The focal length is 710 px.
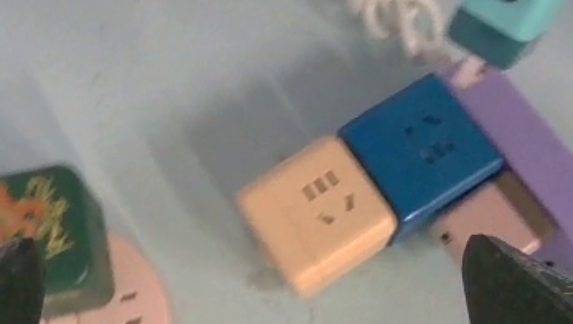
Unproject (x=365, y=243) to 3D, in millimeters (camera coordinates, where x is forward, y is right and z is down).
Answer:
(329, 36, 38)

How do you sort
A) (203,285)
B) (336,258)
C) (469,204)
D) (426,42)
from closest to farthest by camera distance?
(336,258) < (469,204) < (203,285) < (426,42)

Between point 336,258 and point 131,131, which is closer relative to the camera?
point 336,258

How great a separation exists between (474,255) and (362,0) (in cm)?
27.5

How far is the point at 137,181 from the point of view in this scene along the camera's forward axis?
0.40 meters

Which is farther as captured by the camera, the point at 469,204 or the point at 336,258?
the point at 469,204

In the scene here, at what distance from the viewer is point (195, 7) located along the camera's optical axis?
1.429 ft

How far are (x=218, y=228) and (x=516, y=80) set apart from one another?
0.655ft

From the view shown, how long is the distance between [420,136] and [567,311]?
25.2cm

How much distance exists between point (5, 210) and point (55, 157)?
10.4 centimetres

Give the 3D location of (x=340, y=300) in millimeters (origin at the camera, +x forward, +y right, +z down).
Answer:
(381, 29, 74)

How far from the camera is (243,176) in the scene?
401mm

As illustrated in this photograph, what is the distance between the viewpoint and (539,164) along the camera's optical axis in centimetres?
35.7

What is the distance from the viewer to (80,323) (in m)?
0.34

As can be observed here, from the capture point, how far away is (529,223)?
0.35 m

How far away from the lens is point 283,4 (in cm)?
44.0

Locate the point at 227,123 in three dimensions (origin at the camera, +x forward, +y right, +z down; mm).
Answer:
(411, -35, -22)

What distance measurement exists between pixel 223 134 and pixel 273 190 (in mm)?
87

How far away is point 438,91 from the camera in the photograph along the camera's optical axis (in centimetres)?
35.9

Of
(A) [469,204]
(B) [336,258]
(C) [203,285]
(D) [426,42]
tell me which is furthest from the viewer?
(D) [426,42]

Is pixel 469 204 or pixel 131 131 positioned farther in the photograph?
pixel 131 131

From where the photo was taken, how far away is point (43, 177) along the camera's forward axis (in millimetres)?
302

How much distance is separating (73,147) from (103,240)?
89mm
